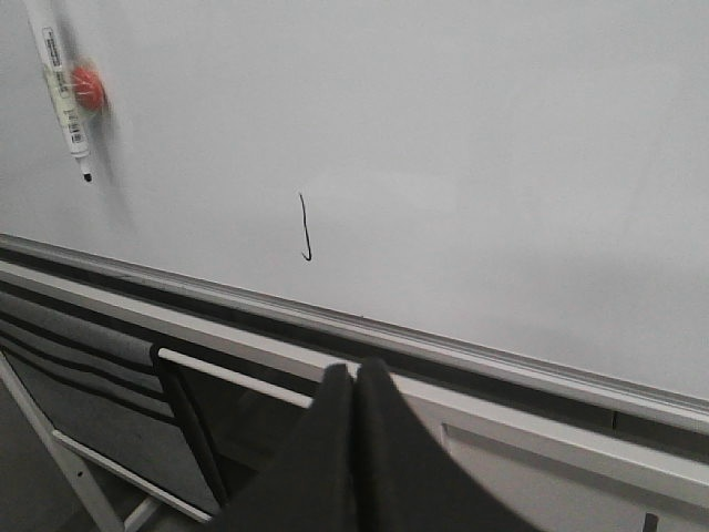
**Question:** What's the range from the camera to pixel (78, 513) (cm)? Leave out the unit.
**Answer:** 114

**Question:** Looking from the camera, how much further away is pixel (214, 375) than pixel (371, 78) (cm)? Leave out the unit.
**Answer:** 24

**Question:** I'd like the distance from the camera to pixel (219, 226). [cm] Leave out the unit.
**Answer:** 39

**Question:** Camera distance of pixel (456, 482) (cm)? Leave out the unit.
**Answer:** 7

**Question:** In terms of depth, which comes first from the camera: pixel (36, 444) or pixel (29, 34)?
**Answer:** pixel (29, 34)

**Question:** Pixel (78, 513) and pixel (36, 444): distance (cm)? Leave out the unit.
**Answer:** 24

